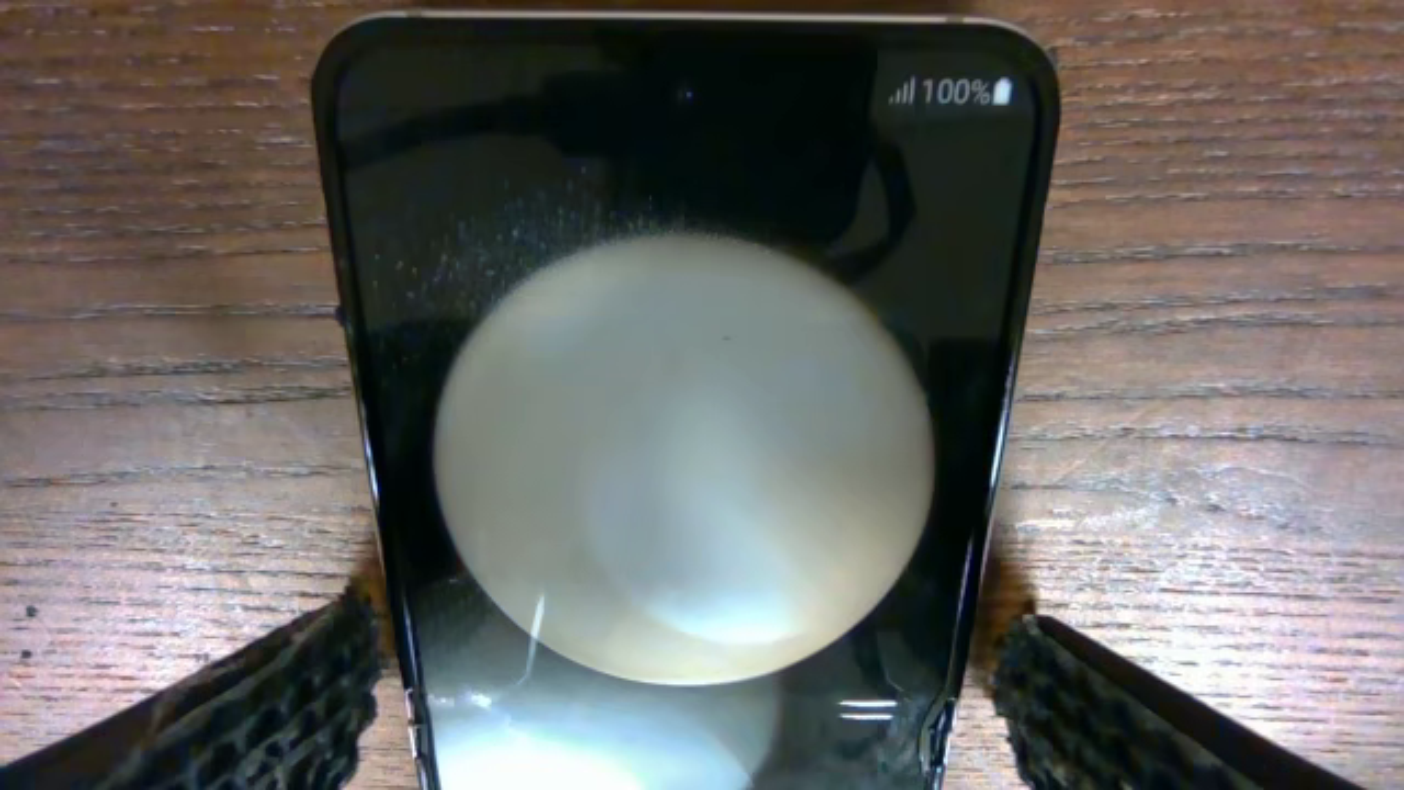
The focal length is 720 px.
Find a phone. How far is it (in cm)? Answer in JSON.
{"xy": [836, 139], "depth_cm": 7.2}
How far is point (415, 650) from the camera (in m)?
0.09
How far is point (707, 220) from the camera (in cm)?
7.5
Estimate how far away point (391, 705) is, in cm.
10.1
